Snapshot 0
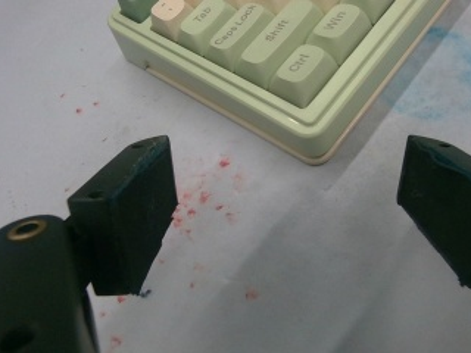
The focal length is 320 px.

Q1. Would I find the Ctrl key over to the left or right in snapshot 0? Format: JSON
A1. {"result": "right"}

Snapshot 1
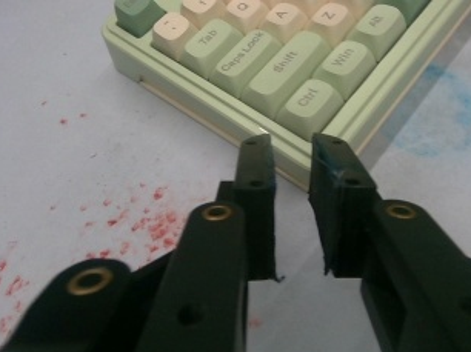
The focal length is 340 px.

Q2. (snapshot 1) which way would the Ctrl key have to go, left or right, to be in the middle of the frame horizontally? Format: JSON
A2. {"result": "left"}

